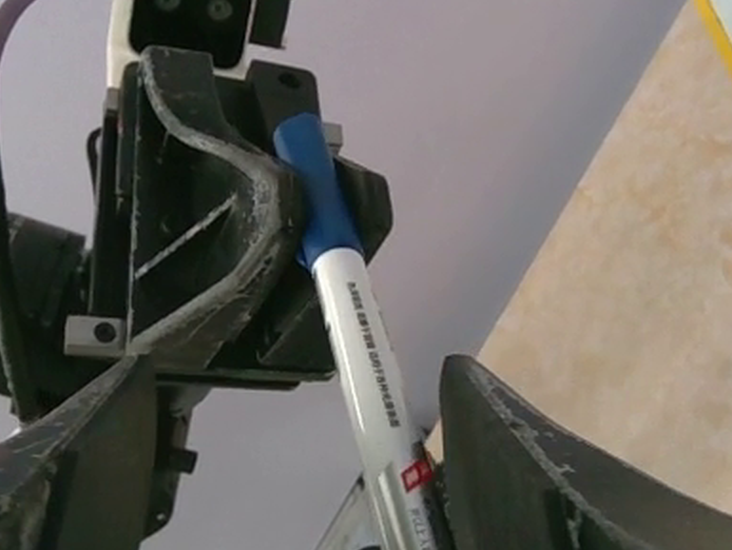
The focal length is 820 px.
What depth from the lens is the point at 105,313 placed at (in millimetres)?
232

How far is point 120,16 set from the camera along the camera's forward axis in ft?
0.886

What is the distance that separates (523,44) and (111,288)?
580mm

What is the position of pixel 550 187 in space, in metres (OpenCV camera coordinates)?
(0.171, -0.082, 0.778)

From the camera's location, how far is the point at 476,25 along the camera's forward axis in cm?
71.6

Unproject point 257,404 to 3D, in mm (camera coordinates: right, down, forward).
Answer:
(-102, 120, 764)

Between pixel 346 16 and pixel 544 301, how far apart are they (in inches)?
11.36

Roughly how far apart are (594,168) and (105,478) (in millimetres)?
658

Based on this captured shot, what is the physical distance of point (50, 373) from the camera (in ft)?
0.973

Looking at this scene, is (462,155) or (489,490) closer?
(489,490)

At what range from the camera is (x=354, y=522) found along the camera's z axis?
784mm

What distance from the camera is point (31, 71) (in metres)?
0.633

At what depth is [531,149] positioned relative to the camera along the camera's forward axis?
763 millimetres

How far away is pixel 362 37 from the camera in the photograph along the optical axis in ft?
2.276

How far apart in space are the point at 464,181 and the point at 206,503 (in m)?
0.388

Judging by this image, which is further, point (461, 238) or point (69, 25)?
point (461, 238)

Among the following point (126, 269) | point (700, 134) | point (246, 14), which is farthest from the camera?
point (700, 134)

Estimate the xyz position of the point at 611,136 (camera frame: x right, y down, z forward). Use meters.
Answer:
(0.207, -0.118, 0.707)

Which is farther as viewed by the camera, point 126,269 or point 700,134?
point 700,134

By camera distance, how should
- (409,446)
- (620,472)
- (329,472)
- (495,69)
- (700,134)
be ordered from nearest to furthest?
(620,472)
(409,446)
(700,134)
(495,69)
(329,472)

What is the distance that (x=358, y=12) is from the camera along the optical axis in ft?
2.254

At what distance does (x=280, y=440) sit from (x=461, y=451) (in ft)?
2.239
